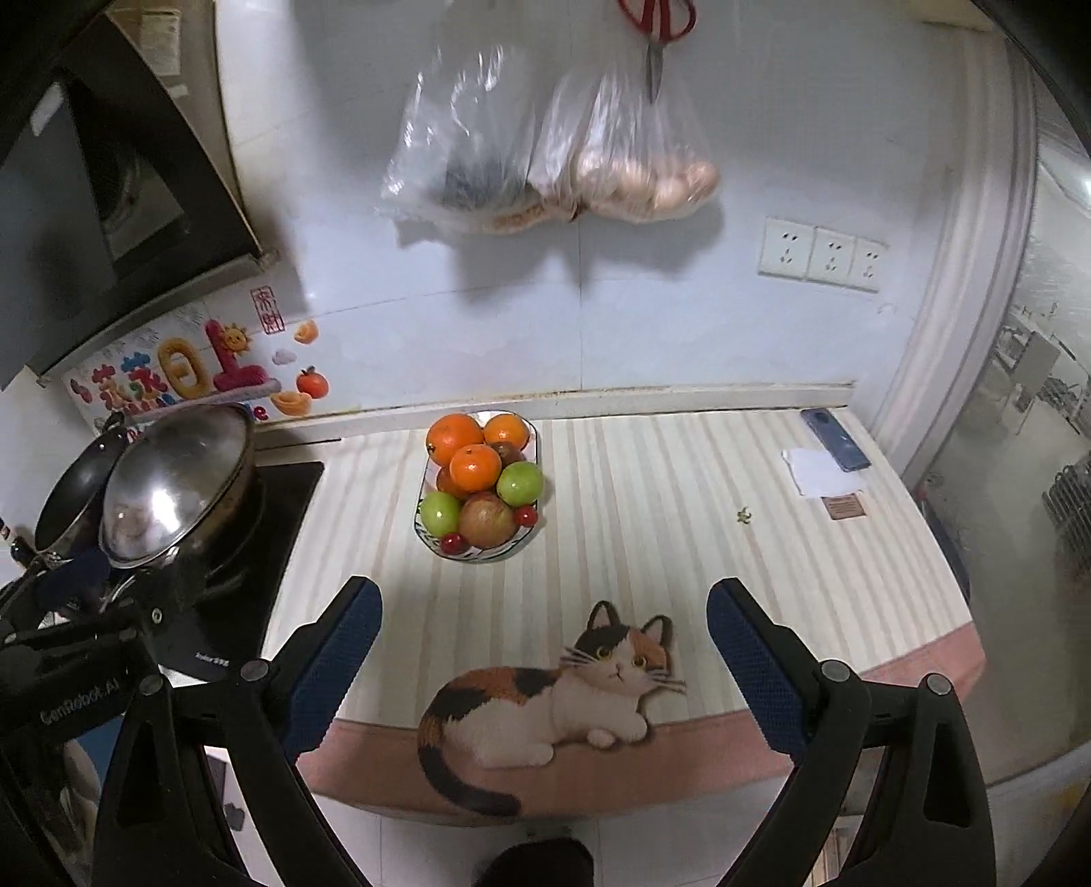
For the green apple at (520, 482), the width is 5.7 centimeters.
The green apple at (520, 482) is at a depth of 50.3 centimeters.
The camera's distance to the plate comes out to 49.2 centimeters.
